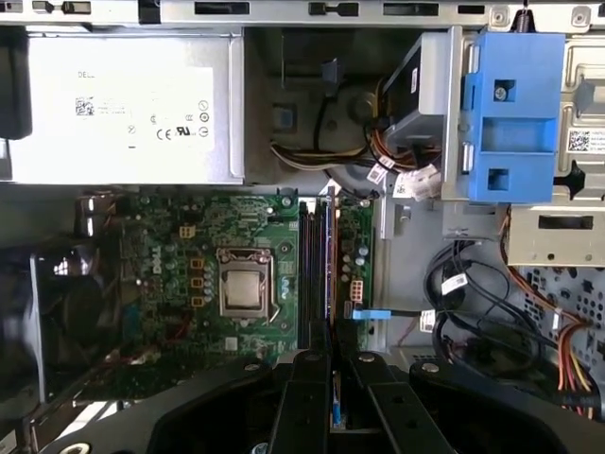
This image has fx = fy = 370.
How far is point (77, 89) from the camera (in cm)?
19.6
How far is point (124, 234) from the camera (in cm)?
35.1
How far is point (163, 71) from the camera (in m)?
0.195
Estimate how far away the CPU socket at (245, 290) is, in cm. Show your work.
Real span ≈ 6.6 cm
Edges: (244, 248), (246, 317)
Apparent span = √((246 - 244)² + (317 - 248)²) = 69 px
Depth = focal length × real span / apparent span = 370 × 6.6 / 69 = 35.4 cm
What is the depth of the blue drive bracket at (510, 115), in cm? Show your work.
Real span ≈ 8.1 cm
Edges: (504, 201), (516, 33)
Apparent span = √((516 - 504)² + (201 - 33)²) = 168 px
Depth = focal length × real span / apparent span = 370 × 8.1 / 168 = 17.8 cm
